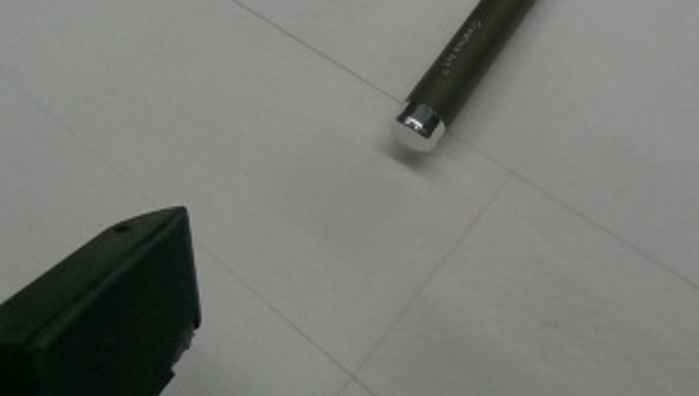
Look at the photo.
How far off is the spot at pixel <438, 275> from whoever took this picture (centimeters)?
about 18.3 centimeters
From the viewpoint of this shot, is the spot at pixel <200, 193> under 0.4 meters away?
yep
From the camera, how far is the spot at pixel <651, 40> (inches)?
about 8.0 inches
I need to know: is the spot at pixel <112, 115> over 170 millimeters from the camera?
yep
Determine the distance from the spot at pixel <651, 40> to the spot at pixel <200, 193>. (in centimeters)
about 19.2 centimeters
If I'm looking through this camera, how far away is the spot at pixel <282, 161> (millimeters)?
about 213 millimeters
